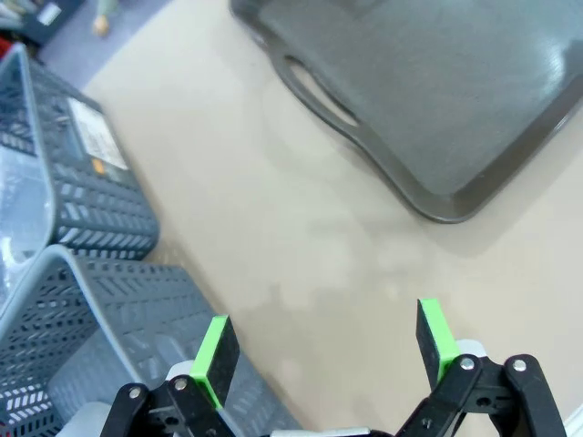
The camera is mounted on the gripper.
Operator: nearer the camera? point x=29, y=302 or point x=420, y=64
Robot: point x=29, y=302
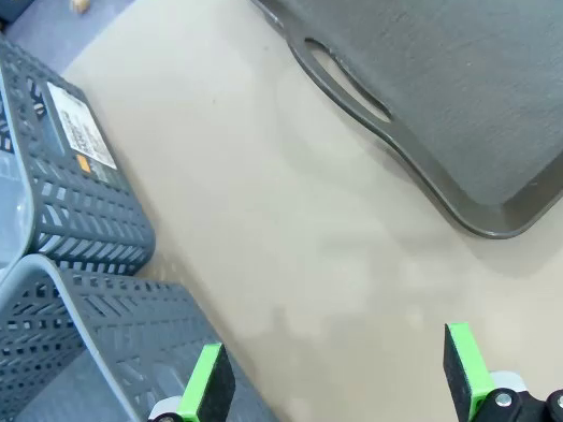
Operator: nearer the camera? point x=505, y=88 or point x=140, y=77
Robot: point x=505, y=88
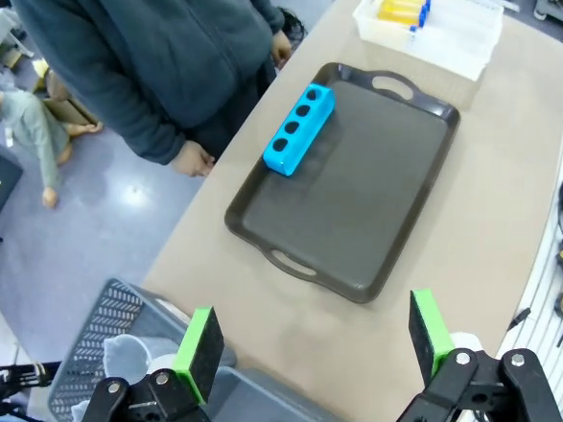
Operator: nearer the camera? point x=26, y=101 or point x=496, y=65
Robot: point x=496, y=65
